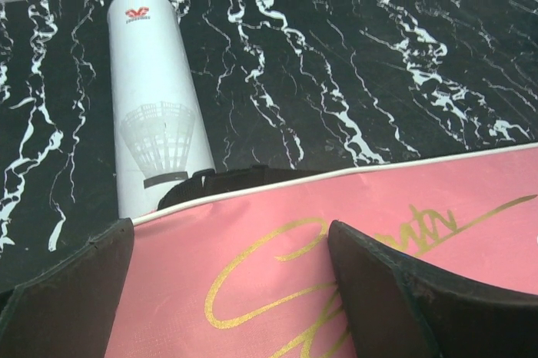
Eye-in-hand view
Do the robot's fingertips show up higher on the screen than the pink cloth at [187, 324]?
yes
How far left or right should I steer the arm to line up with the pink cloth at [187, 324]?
1.6 cm to the left
